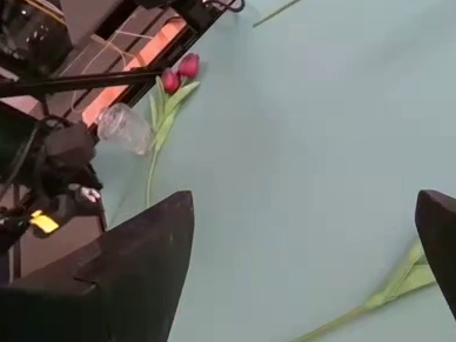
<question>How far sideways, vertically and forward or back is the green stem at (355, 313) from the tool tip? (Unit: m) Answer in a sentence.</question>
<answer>From the current fingertip position, the green stem at (355, 313) is reached by moving 0.063 m right, 0.224 m down and 0.185 m forward.</answer>
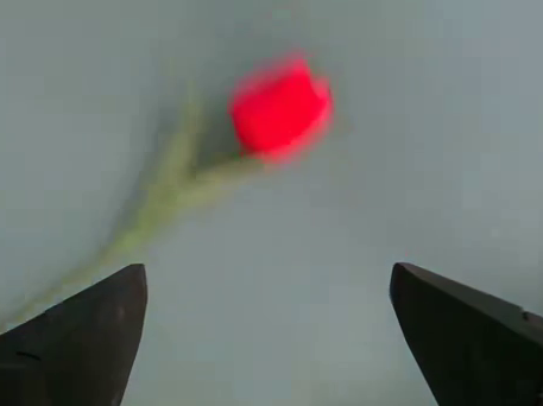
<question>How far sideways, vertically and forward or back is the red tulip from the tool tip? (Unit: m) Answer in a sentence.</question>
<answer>From the current fingertip position, the red tulip is reached by moving 0.006 m right, 0.040 m up and 0.080 m forward.</answer>
